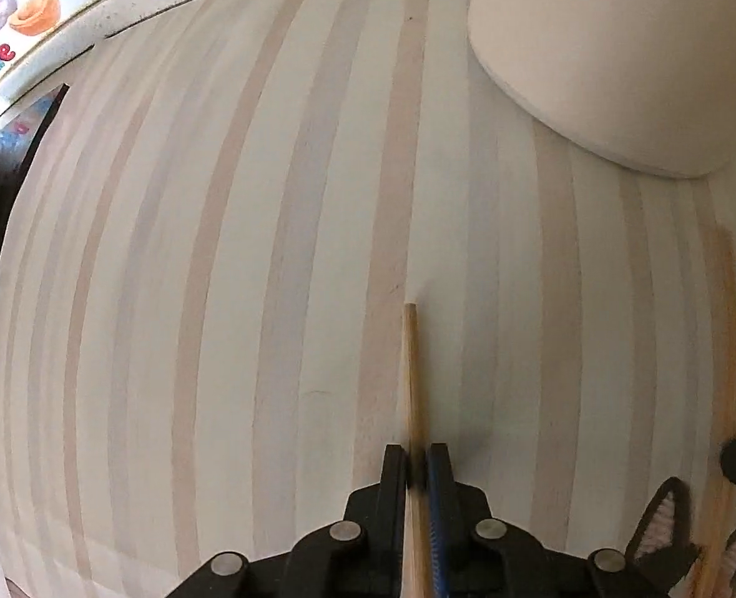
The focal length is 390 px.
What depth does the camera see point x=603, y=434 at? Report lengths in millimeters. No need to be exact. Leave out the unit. 124
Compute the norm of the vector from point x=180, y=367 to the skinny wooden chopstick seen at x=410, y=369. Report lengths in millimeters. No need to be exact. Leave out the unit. 98
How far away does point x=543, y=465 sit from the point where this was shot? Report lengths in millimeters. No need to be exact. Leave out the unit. 125
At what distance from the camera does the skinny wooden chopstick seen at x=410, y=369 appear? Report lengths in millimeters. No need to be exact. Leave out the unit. 138
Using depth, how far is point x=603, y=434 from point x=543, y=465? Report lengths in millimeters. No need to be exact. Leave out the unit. 28
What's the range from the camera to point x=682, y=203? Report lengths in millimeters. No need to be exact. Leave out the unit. 140
